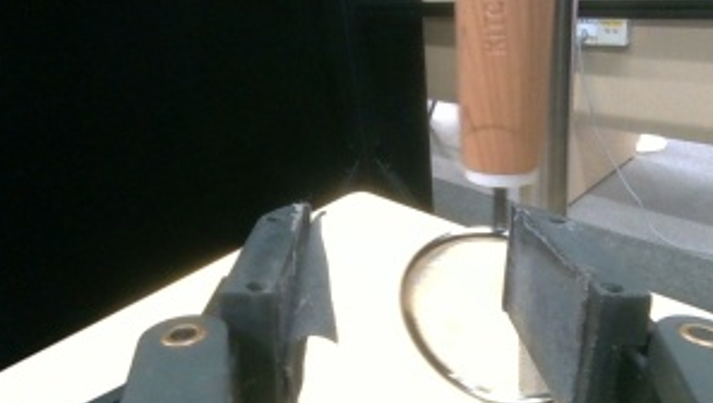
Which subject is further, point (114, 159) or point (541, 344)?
point (114, 159)

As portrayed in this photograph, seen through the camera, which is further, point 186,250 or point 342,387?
point 186,250

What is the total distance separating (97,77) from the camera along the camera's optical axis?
110.6cm

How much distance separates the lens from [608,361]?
7.5 centimetres

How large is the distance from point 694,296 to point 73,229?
5.198ft

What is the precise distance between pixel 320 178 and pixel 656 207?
115.4cm

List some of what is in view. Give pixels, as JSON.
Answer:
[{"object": "small round strainer", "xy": [462, 327]}]

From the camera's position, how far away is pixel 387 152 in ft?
5.171

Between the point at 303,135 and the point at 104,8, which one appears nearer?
the point at 104,8

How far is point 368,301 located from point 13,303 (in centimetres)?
92.9

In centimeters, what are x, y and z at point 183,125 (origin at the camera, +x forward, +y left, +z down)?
(124.4, 41.0, -18.0)

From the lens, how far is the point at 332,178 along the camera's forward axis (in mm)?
1568

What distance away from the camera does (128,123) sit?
1.163 meters

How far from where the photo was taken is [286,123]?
142.3 cm

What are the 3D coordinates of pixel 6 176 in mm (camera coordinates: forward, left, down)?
(1040, 698, -50)

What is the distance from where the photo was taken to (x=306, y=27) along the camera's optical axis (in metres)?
1.390

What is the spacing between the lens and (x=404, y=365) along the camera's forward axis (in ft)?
1.502
